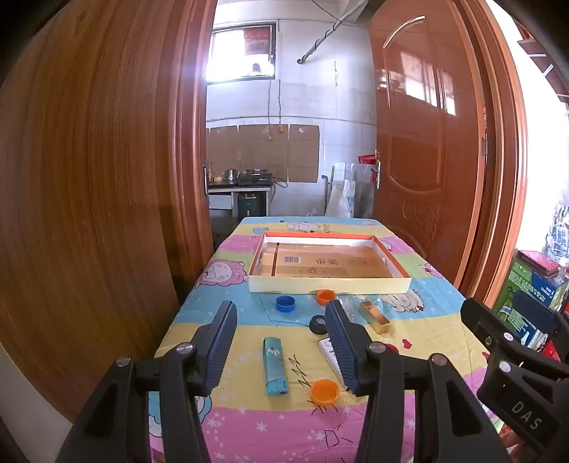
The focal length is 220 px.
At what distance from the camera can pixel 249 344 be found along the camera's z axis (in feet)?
0.860

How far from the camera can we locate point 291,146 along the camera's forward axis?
2.227 meters

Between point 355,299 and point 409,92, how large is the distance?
1051 millimetres

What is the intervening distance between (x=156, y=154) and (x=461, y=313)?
0.467 m

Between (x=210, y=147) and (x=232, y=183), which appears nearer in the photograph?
(x=232, y=183)

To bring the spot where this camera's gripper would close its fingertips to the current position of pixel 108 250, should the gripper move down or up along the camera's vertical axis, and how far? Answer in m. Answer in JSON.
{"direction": "up", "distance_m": 0.033}

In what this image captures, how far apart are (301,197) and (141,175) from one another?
2.237m

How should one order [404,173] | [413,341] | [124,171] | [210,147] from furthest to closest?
[210,147]
[404,173]
[413,341]
[124,171]

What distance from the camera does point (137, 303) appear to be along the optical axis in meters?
0.240

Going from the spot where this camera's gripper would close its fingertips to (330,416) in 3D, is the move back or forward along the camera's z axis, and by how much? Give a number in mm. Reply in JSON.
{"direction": "forward", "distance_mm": 36}

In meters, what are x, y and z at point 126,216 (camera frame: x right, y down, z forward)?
(-0.192, -0.040, 0.217)

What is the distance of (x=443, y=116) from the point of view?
55.4cm

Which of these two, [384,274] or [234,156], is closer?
[384,274]

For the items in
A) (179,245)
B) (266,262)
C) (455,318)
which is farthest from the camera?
(266,262)

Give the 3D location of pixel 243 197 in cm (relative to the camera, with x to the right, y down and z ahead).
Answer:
(-37.8, -48.5, 202.2)

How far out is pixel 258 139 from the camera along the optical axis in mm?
2192

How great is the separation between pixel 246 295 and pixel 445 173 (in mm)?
823

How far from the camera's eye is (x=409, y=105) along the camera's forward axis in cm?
75.9

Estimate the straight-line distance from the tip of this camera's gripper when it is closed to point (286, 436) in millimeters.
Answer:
140

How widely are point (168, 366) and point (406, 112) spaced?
121.8 cm

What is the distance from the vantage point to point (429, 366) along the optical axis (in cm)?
6.0

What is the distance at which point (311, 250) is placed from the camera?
533 millimetres

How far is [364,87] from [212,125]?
1841 mm

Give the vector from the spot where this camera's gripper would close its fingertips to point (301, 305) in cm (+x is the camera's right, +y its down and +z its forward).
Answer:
(3.1, 5.7, 21.2)

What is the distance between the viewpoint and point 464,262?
1.908ft

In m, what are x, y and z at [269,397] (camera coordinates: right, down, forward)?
(-0.014, 0.155, 0.190)

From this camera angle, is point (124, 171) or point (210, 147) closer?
point (124, 171)
